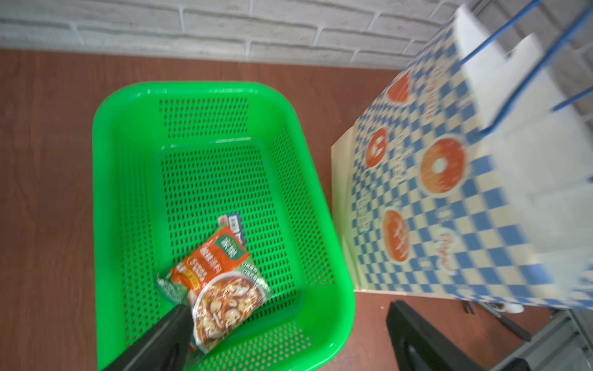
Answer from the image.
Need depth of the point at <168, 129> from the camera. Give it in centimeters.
Estimated at 32.8 cm.
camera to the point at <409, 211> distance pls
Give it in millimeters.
Approximately 216 mm.
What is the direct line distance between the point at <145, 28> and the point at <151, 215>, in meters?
Around 0.342 m.
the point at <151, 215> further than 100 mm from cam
yep
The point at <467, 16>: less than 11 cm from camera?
nope
